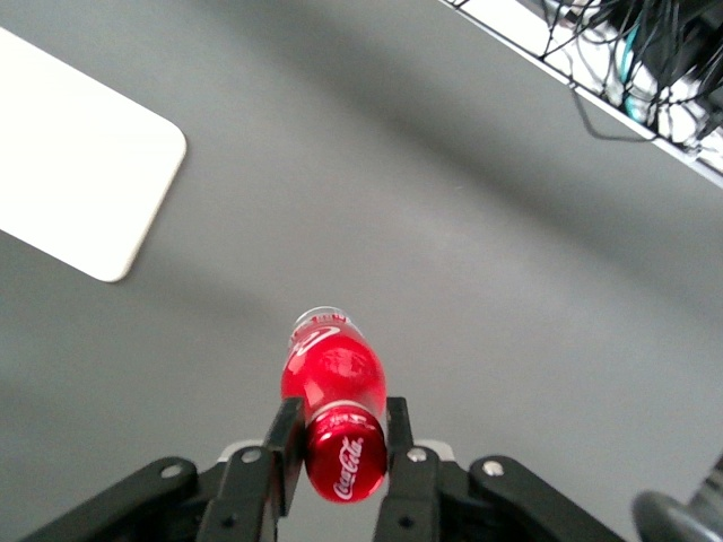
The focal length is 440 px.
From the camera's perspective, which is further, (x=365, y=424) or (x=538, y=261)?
(x=538, y=261)

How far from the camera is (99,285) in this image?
67.0 cm

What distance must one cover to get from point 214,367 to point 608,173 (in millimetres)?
696

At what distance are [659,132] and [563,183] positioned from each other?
0.566 ft

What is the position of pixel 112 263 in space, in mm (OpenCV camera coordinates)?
(-390, -12, 664)

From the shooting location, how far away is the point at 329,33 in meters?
0.64

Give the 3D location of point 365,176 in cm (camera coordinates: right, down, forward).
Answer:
(-0.2, -14.6, 66.9)

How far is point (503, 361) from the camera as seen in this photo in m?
0.71

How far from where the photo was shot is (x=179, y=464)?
0.349 feet

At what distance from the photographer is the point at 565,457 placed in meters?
0.73

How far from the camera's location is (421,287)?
2.262 feet

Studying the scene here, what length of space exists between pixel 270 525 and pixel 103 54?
0.75m

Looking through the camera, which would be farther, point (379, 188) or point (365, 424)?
point (379, 188)

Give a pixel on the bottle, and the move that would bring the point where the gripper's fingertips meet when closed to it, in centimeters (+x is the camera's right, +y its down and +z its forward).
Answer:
(333,378), offset (-0.4, -0.8, 2.8)

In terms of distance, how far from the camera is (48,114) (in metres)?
0.64

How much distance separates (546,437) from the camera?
0.72 meters

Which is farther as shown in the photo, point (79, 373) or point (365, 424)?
point (79, 373)

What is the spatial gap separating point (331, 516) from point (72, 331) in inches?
20.14
